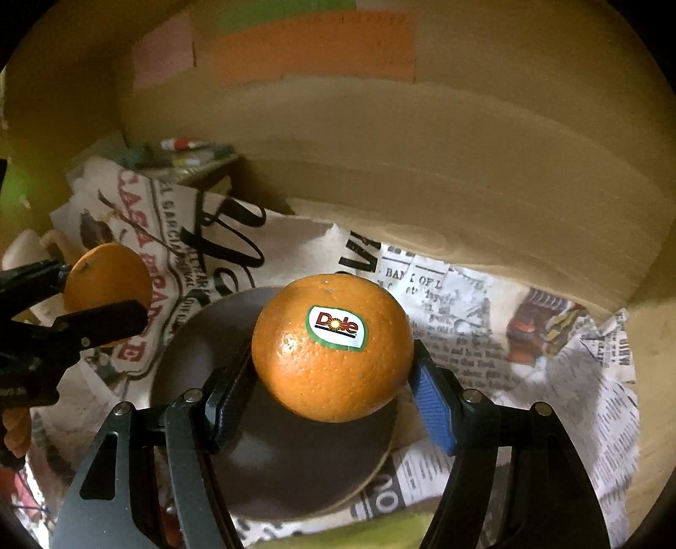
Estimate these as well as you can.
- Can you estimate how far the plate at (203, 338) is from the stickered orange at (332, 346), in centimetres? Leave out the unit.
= 17.4
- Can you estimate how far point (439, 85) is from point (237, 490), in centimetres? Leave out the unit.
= 32.5
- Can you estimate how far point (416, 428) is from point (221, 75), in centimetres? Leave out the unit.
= 37.4
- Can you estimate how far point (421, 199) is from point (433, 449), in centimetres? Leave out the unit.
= 21.0
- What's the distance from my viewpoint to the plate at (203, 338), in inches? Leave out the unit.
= 8.2
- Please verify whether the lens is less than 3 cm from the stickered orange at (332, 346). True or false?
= false
